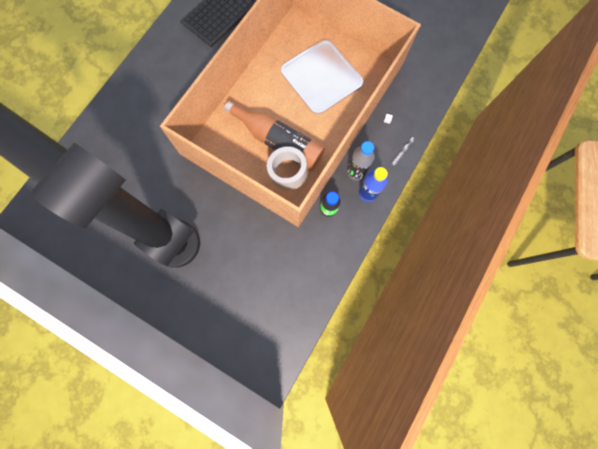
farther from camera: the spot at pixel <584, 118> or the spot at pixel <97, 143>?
spot at pixel <584, 118>
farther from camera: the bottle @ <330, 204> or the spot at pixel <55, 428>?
spot at pixel <55, 428>
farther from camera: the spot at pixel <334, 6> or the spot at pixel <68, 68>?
spot at pixel <68, 68>
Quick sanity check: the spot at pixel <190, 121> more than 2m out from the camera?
no
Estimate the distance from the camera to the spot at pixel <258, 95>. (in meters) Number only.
1.130
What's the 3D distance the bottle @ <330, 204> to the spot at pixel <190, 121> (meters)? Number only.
0.439
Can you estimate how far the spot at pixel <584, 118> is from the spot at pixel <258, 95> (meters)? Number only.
1.747
